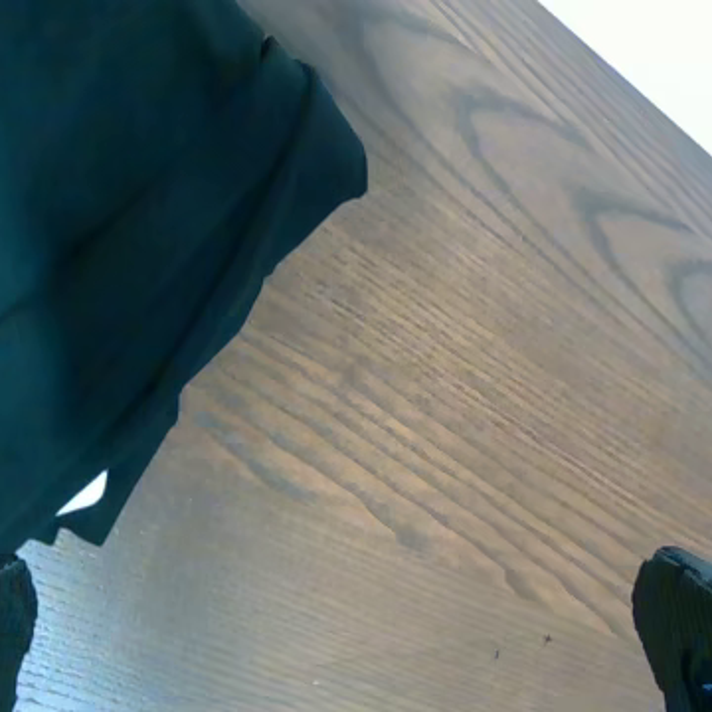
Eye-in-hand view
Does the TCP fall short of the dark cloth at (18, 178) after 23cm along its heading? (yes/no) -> No.
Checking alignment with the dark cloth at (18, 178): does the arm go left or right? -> Left.
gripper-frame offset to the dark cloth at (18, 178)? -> Left: 9.7cm, up: 3.5cm and forward: 12.9cm.
